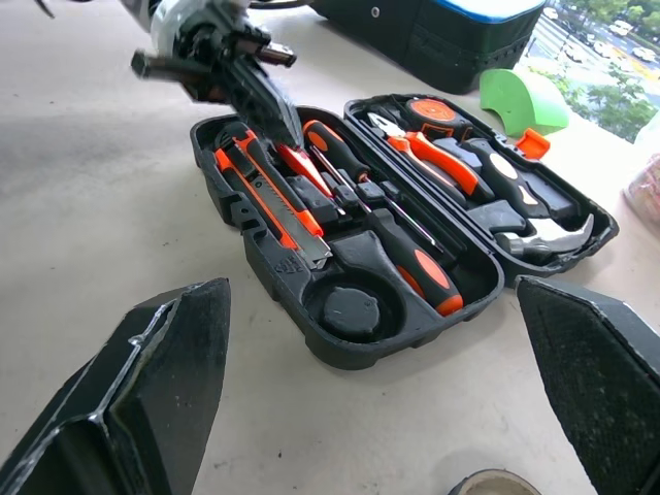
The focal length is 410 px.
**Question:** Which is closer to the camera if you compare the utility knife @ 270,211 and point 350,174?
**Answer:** the utility knife @ 270,211

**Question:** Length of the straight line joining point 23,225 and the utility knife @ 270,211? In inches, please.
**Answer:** 6.3 inches

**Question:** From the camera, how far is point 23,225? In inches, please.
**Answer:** 10.3 inches

